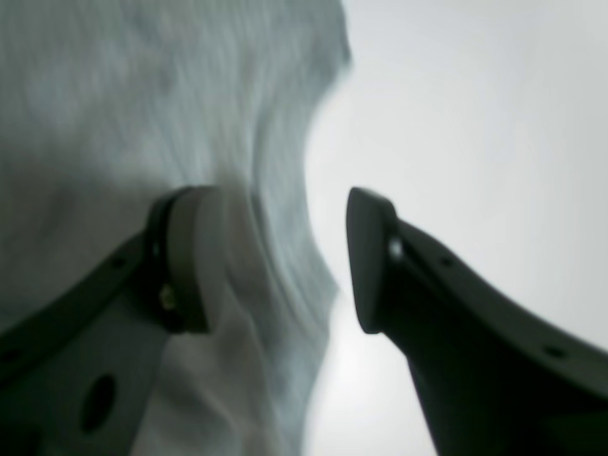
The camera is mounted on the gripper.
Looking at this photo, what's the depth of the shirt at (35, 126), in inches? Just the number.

6.3

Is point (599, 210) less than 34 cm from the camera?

yes

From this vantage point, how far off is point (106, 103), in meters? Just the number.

0.169

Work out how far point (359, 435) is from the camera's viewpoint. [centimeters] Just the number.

17.5

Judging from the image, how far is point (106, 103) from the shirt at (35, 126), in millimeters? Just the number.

34

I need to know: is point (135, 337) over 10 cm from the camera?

no

